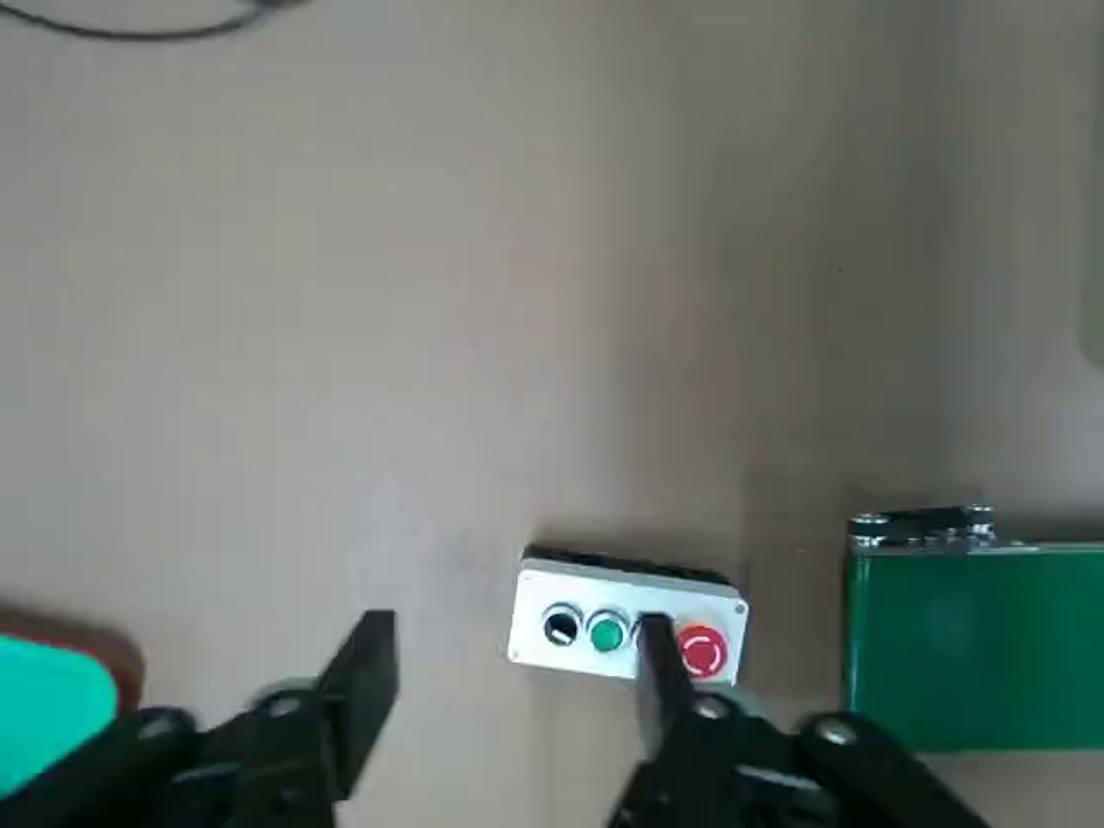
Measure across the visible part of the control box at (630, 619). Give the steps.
True size ≈ 16.8 cm
Edges: (514, 602), (743, 636)
Size in pixels = √((743 - 514)² + (636 - 602)²) = 232 px
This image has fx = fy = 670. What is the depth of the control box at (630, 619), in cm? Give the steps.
Depth = focal length · true size / size in pixels = 670 · 16.8 / 232 = 48.5 cm
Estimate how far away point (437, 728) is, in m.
0.563
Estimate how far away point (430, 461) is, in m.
0.543
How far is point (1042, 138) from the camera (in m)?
0.522
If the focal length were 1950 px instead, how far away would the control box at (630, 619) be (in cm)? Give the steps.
Depth = focal length · true size / size in pixels = 1950 · 16.8 / 232 = 141.2 cm
